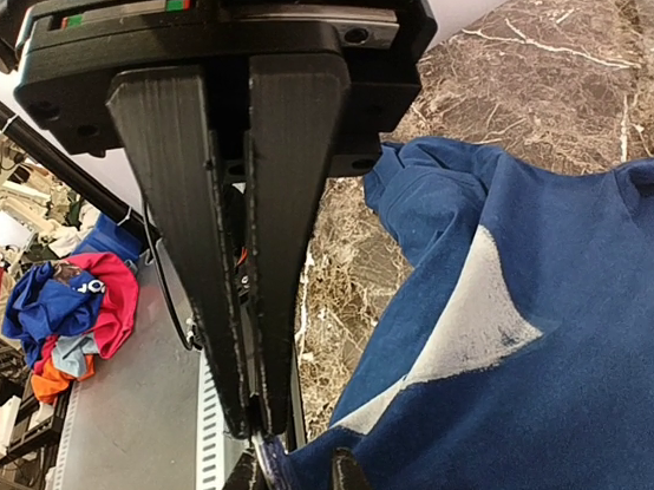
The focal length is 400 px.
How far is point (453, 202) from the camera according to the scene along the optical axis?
25.9 centimetres

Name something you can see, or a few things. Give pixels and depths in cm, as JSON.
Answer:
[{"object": "garment", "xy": [544, 449], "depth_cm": 13.3}, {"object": "brooch", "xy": [276, 485], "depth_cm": 7.2}]

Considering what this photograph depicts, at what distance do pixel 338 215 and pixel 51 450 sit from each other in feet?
2.046

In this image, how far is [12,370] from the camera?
8.405ft

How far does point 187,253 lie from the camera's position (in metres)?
0.072

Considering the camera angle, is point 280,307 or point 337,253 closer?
point 280,307

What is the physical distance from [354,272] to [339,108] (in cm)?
29.3

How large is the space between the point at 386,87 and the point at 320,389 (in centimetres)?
25.9

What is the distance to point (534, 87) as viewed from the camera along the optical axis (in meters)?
0.359

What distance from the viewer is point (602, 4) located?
36.3 cm

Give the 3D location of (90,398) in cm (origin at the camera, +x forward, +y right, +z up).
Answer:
(53.3, -37.4, -24.3)

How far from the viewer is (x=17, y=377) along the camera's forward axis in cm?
259.0

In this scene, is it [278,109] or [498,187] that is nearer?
[278,109]

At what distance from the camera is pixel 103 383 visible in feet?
1.744

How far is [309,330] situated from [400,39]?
0.290 metres

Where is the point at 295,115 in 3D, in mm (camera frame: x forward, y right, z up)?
(74, -6, 25)

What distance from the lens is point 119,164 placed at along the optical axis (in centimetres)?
62.5
